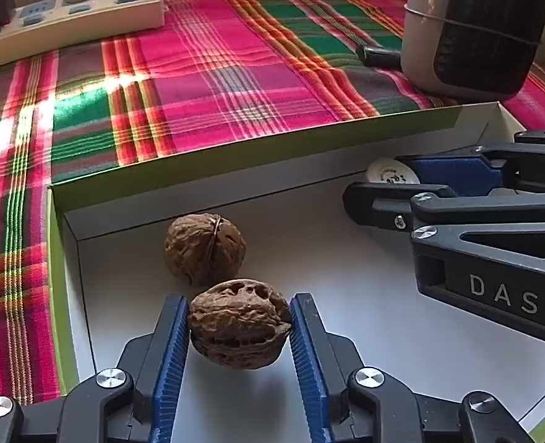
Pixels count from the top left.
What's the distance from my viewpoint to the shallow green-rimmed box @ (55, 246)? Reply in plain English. From where the picture was taken, the shallow green-rimmed box @ (55, 246) is about 11.2 centimetres away.
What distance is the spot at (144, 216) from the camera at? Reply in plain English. Measured from the camera, the spot at (144, 216) is 15.0 centimetres away.
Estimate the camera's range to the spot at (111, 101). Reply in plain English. The depth of the spot at (111, 101) is 20.8 centimetres.
